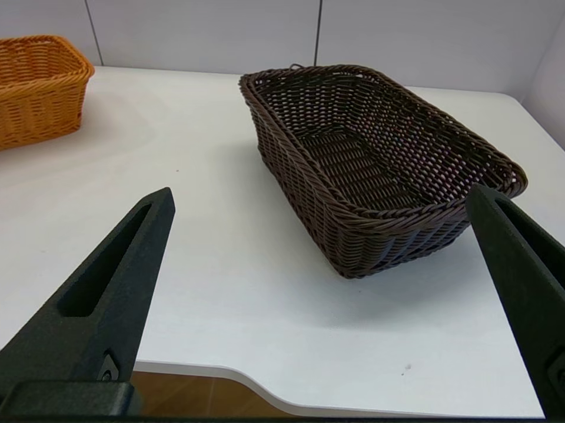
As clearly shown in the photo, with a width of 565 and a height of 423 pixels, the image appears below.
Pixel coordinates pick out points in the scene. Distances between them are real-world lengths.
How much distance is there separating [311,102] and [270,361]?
33.0 centimetres

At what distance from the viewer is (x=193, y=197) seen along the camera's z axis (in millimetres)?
416

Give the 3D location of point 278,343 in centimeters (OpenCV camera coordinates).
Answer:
(-0.3, 9.7, 27.8)

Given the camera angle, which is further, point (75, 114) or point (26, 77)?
point (26, 77)

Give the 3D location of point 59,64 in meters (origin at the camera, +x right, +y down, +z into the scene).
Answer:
(-0.339, -0.223, 0.576)

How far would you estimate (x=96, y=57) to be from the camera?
68.1 cm

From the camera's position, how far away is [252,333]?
0.284 metres

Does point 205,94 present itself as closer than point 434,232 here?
No

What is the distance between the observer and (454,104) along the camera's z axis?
652 mm

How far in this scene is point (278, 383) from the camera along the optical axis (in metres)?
0.254

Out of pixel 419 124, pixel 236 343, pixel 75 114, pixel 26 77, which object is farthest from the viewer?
pixel 26 77

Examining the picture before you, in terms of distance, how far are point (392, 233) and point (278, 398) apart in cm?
13.7

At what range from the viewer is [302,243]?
0.365 m

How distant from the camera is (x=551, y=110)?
0.611m

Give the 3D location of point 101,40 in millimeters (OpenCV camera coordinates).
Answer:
(-315, -299, 660)

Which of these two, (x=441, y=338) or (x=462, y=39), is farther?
(x=462, y=39)

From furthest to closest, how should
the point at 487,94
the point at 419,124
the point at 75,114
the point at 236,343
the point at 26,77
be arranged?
1. the point at 487,94
2. the point at 26,77
3. the point at 75,114
4. the point at 419,124
5. the point at 236,343

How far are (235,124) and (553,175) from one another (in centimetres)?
43.1

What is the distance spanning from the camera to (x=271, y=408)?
250 millimetres

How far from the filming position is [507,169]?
32.5 cm

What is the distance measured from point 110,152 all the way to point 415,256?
1.280 feet

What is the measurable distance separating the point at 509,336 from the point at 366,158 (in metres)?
0.254

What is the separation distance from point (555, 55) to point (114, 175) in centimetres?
69.1
